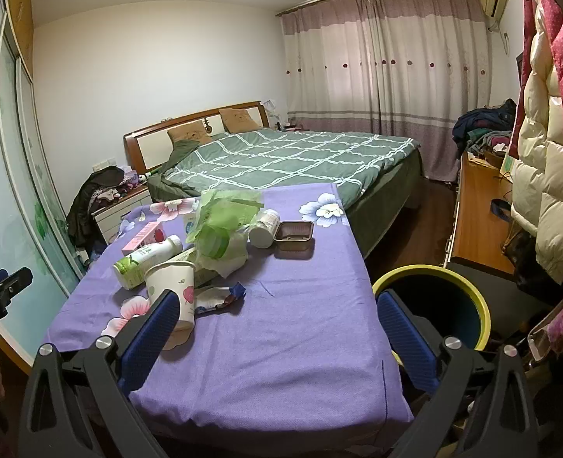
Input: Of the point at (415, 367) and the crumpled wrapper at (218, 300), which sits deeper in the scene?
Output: Farther: the crumpled wrapper at (218, 300)
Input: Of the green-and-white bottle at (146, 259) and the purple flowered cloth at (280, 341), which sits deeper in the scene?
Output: Farther: the green-and-white bottle
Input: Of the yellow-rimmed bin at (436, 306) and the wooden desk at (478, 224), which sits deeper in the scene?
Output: Farther: the wooden desk
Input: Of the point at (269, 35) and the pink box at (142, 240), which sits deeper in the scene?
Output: Farther: the point at (269, 35)
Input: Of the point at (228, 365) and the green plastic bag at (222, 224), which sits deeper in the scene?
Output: Farther: the green plastic bag at (222, 224)
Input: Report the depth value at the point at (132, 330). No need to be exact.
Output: Estimated at 0.08 m.
